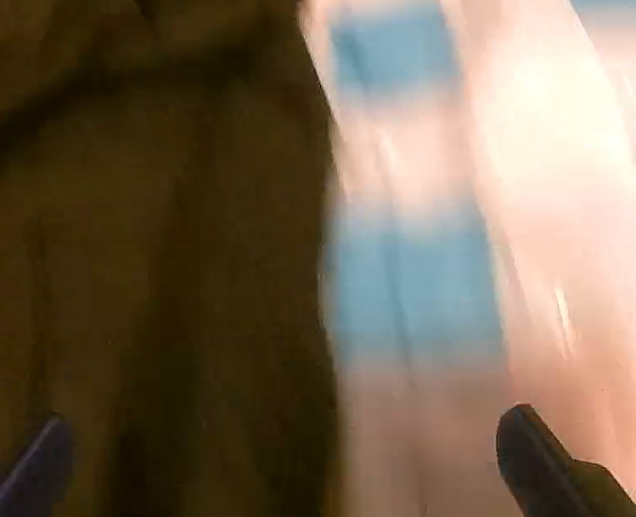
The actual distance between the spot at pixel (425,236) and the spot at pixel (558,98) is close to 8.3 cm.
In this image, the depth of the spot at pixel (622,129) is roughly 17.2 cm.
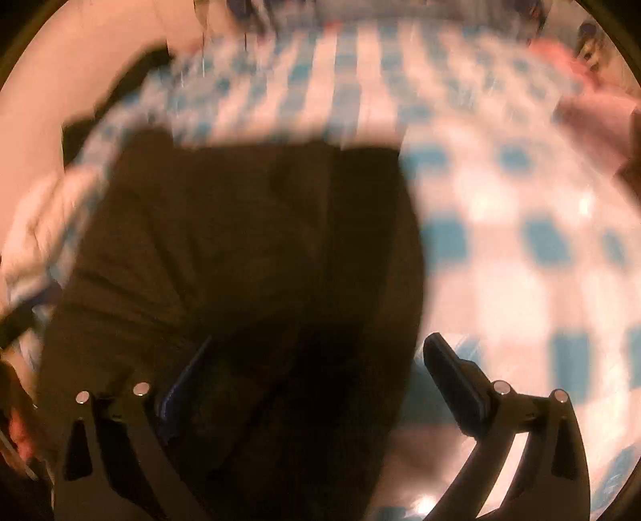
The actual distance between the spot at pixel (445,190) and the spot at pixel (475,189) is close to 3.4 cm.
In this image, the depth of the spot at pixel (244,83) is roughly 47.8 cm.
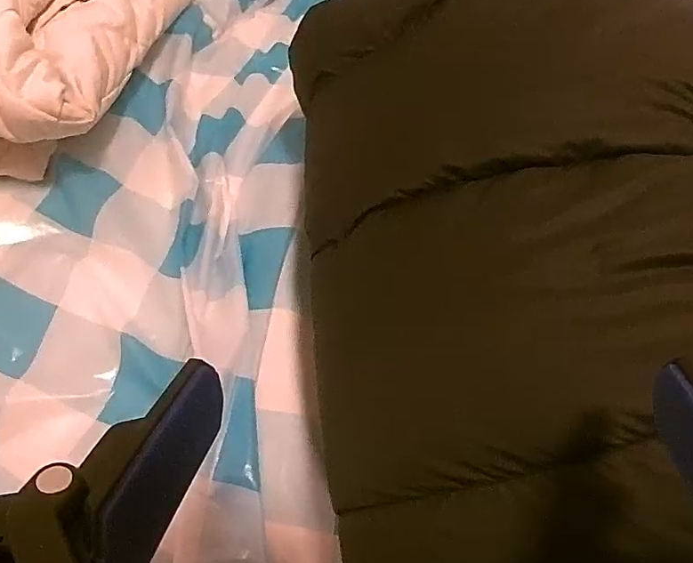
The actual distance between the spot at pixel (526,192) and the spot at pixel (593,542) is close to 11.7 cm.
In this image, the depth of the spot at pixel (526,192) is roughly 18.1 cm.
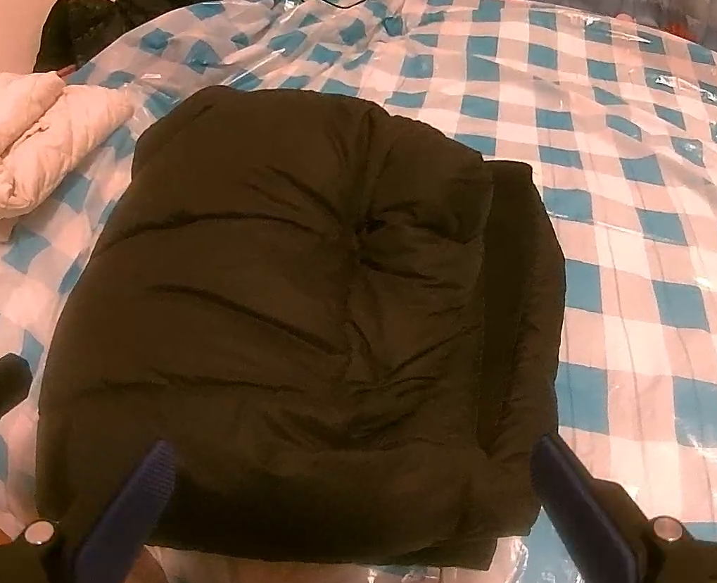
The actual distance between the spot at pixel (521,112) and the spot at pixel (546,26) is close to 32.3 cm.
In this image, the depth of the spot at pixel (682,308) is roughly 31.6 cm.
